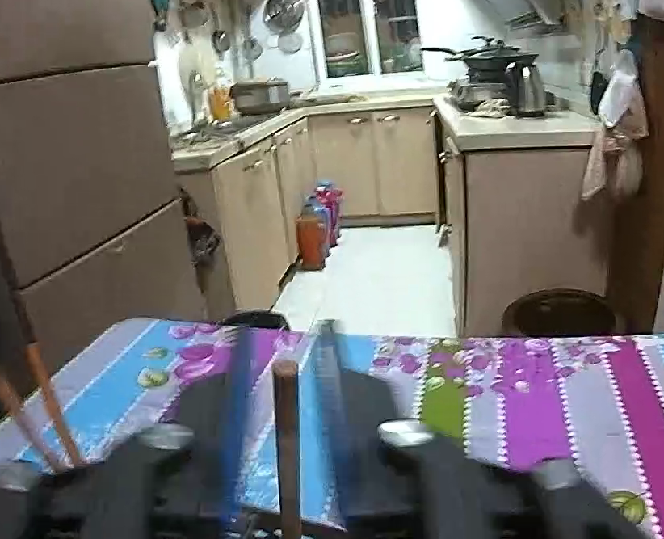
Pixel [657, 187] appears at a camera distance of 44.6 inches.
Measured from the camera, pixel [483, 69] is 74.0 inches away.
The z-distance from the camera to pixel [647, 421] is 14.8 inches.
